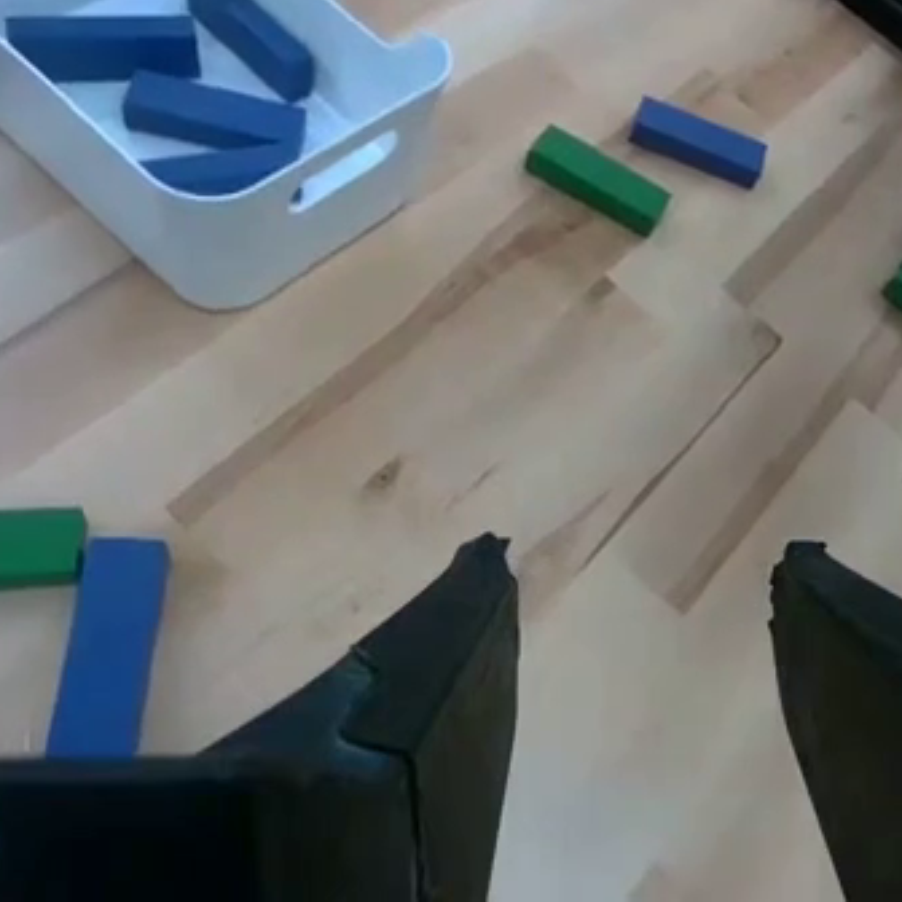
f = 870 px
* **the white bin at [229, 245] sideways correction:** 13.7 cm left
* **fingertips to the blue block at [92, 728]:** 23.8 cm
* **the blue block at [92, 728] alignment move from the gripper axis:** 16.0 cm left; 12.5 cm down
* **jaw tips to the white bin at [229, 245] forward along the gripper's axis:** 22.8 cm
